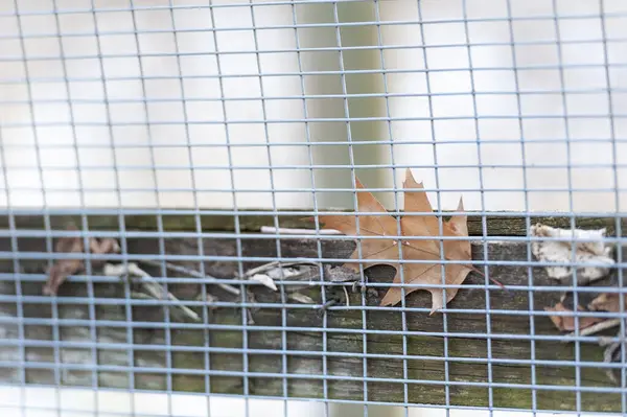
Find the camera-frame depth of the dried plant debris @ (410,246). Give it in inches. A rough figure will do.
I'd estimate 23 inches.

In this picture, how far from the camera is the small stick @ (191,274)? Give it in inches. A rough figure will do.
25 inches from the camera.

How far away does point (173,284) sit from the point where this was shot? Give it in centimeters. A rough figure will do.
About 63 centimeters.

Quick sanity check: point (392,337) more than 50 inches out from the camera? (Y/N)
N.

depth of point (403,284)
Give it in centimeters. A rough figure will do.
Close to 58 centimeters.

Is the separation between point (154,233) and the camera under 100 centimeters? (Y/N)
Y.

